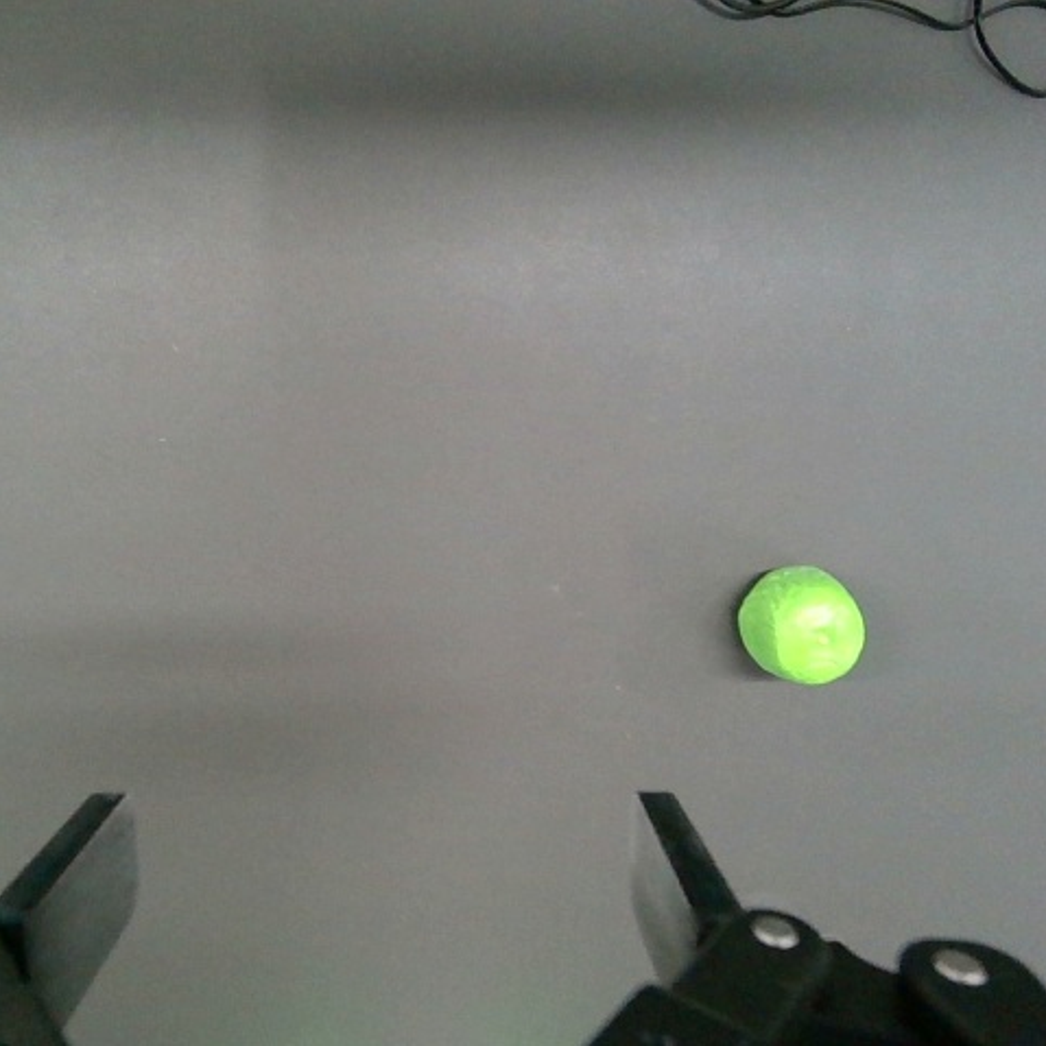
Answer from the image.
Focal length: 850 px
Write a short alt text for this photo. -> Green round object on grey surface near gripper
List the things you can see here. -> A bright green round object, a black cable, the gripper's two fingers and a grey surface.
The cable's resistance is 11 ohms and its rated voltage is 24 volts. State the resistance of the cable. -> The cable's resistance is 11 ohms.
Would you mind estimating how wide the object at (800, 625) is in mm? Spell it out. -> seventy-eight millimetres
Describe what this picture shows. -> A bright green, roundish object sits on a plain grey surface in front of an open gripper, with some dark cable in the top right corner.
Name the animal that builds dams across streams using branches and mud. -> The beaver
